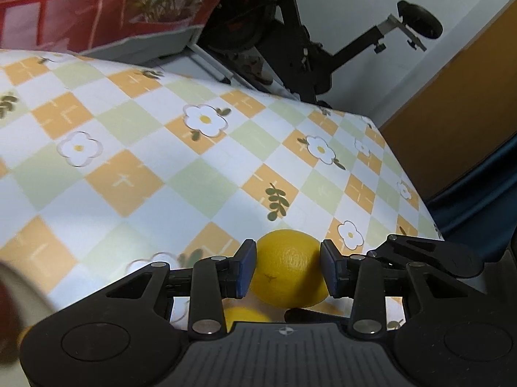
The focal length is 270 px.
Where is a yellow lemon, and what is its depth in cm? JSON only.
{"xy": [287, 278], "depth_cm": 15.1}
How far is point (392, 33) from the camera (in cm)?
113.6
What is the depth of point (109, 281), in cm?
15.9
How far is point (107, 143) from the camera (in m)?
0.22
